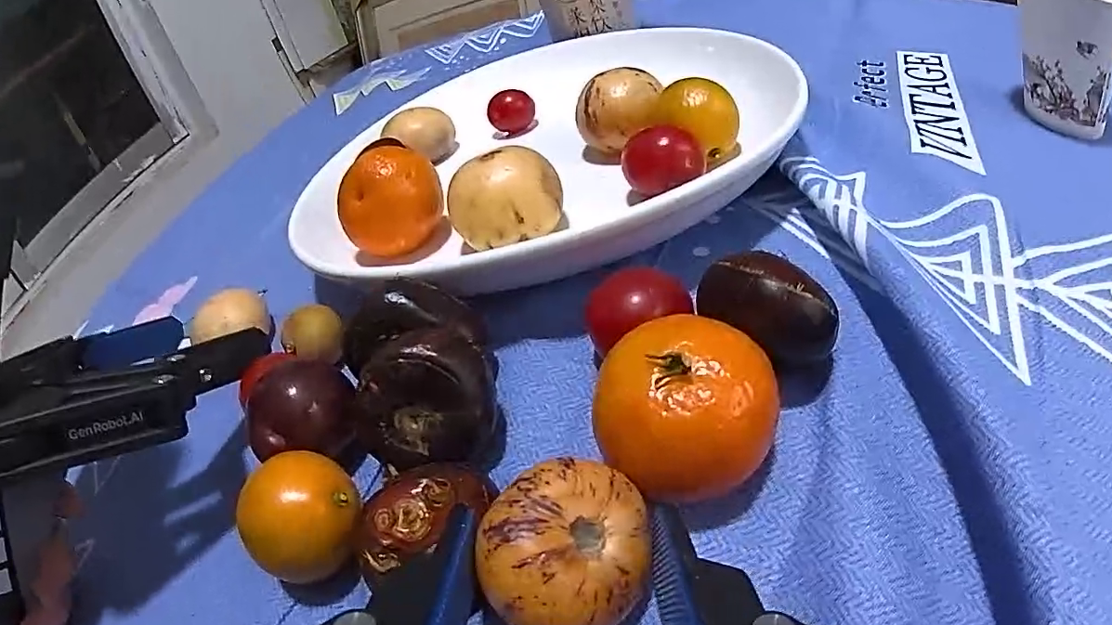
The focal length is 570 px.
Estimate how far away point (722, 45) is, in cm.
27.0
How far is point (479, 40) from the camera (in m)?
0.521
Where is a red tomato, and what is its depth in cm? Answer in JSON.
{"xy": [637, 305], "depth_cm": 15.6}
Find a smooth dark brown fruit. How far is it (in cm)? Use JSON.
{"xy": [767, 309], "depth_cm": 13.5}
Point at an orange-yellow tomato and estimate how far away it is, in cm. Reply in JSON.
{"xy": [295, 515], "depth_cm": 13.3}
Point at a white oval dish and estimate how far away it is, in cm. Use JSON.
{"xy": [758, 63], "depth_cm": 24.4}
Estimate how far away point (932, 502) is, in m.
0.116
